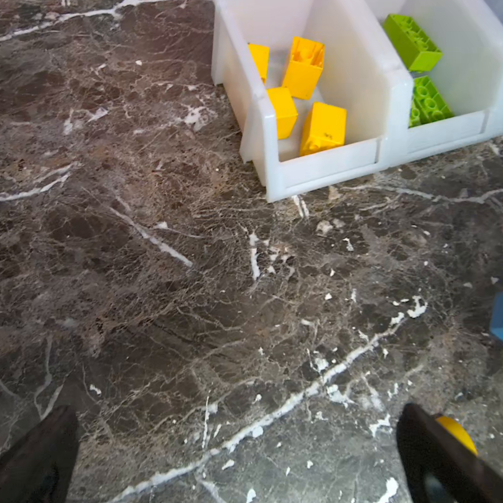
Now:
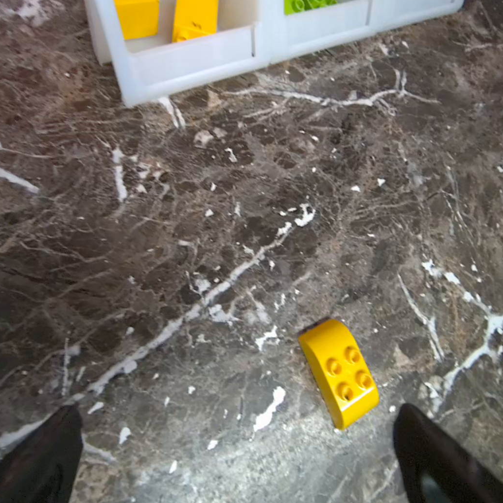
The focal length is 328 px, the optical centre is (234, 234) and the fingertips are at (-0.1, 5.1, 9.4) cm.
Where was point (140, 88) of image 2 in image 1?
[282, 189]
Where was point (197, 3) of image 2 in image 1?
[329, 117]
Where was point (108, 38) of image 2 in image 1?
[266, 153]
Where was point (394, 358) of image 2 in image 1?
out of view
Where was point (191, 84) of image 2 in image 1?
[321, 185]
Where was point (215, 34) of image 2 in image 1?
[346, 145]
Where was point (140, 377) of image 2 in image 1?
[265, 443]
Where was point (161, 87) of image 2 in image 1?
[298, 188]
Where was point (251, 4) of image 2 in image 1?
[379, 121]
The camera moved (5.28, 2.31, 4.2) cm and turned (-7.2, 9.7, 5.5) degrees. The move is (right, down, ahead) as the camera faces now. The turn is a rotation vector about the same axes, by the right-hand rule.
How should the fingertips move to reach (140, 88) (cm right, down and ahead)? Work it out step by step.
In image 1: (282, 189)
Lens distortion: small
With the camera's turn undone = (282, 189) rotated by (7.2, -9.7, -5.5) degrees = (220, 145)
Disparity in x = 220 - 140 = 80 px
Pixels from centre = 220 - 234 = -14 px
Depth = (focal length * move right - pixels from centre * move ahead) / disparity = (328 * 5.28 - (-14) * 4.2) / 80 = (1731.84 - (-58.8)) / 80 = 1790.64 / 80 = 22.4 cm
Right of the camera ~ -6.4 cm
Down from the camera ~ -9.3 cm
From the fingertips = (right, down, depth) - fingertips = (-6.4, -9.3, 22.4) - (-0.1, 5.1, 9.4) = (-6.3, -14.4, 13.0) cm
Between the fingers? no
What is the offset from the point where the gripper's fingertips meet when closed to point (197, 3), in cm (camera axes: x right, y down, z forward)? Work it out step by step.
In image 1: (329, 117)
Lens distortion: small
With the camera's turn undone = (329, 117) rotated by (7.2, -9.7, -5.5) degrees = (261, 66)
Disparity in x = 261 - 197 = 64 px
Pixels from centre = 261 - 234 = 27 px
Depth = (focal length * move right - pixels from centre * move ahead) / disparity = (328 * 5.28 - 27 * 4.2) / 64 = (1731.84 - 113.4) / 64 = 1618.44 / 64 = 25.3 cm
Right of the camera ~ -2.8 cm
Down from the camera ~ -16.7 cm
From the fingertips = (right, down, depth) - fingertips = (-2.8, -16.7, 25.3) - (-0.1, 5.1, 9.4) = (-2.7, -21.8, 15.9) cm
Between the fingers? no
